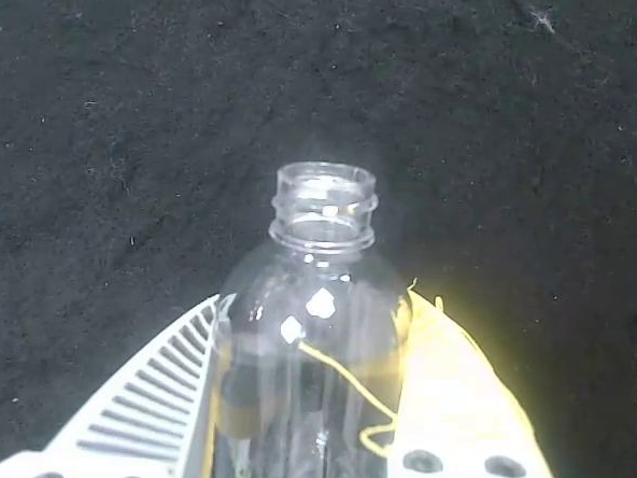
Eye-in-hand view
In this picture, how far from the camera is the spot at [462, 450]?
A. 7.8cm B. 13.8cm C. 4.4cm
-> A.
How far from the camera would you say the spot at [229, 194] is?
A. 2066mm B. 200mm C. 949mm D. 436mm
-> B.
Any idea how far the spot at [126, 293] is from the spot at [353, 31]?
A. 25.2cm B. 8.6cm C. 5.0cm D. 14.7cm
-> D.
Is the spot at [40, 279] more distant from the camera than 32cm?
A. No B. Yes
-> A.
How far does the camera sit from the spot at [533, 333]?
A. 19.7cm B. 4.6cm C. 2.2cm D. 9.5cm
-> A.
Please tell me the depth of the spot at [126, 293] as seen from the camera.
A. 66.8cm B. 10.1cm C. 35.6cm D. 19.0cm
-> D.
